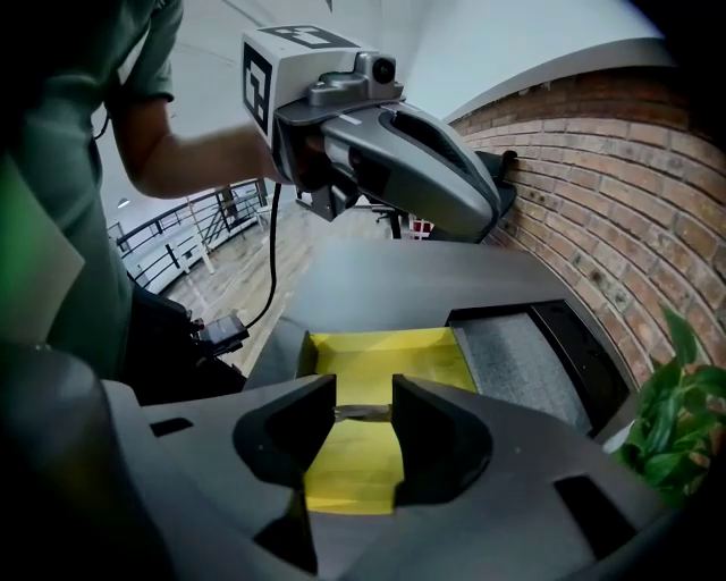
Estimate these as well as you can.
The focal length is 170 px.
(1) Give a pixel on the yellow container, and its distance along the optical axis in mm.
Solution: (x=386, y=353), 244mm
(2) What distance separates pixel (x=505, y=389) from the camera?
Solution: Around 137mm.
